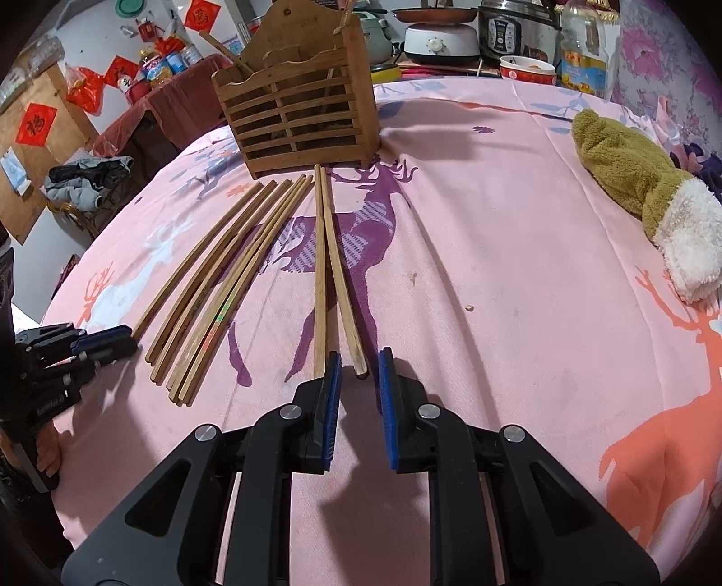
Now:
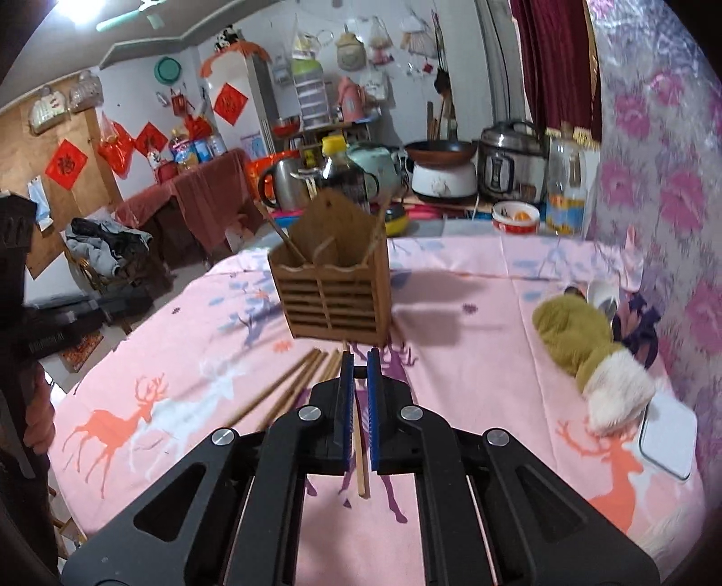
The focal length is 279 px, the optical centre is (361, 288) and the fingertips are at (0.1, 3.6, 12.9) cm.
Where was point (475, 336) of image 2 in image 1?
[497, 154]
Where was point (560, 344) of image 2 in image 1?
[618, 161]
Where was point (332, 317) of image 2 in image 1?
[296, 133]
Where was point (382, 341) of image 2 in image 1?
[367, 157]
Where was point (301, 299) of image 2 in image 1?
[255, 118]
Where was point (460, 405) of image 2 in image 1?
[491, 225]
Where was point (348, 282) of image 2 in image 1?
[312, 77]
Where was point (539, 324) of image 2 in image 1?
[582, 137]
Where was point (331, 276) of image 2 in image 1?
[288, 74]
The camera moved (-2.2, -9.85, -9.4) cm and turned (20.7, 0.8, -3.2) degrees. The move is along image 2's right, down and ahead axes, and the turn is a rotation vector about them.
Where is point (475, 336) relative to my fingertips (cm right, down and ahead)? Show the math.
Match in image 1: (497, 154)
Lens distortion: too large to triangulate
Depth by eye ~ 34.1 cm
Right of the camera ~ 15.1 cm
Down from the camera ~ 6.3 cm
Offset = (right, down, depth) - fingertips = (15.1, 6.3, 34.1) - (0.1, 3.6, 12.9) = (15.0, 2.7, 21.2) cm
Would closing now pinch that exact spot? no
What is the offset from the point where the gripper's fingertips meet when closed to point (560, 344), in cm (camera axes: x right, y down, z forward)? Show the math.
Match in image 1: (618, 161)
Lens distortion: too large to triangulate
Depth by eye ~ 24.9 cm
Right of the camera ~ 22.4 cm
Down from the camera ~ 6.3 cm
Offset = (right, down, depth) - fingertips = (22.4, 6.3, 24.9) - (0.1, 3.6, 12.9) = (22.3, 2.7, 12.0) cm
Would closing now pinch that exact spot? no
